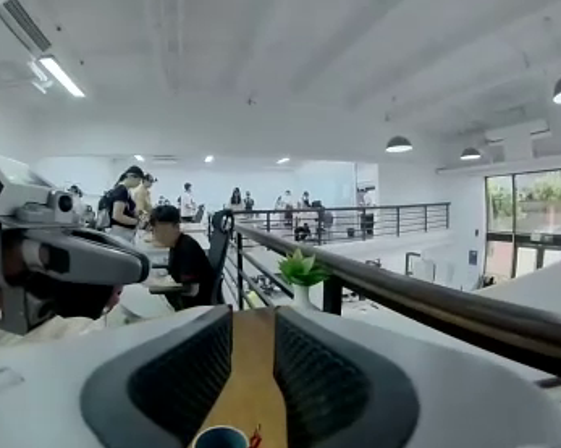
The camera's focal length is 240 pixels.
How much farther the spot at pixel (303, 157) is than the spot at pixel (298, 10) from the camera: 305cm.
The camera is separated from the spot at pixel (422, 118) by 621cm.
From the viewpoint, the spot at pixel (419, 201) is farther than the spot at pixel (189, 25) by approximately 421cm.
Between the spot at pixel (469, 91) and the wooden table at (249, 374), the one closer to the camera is the wooden table at (249, 374).
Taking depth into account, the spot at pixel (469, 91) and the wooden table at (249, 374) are 717cm apart.
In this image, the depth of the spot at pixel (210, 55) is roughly 361cm.
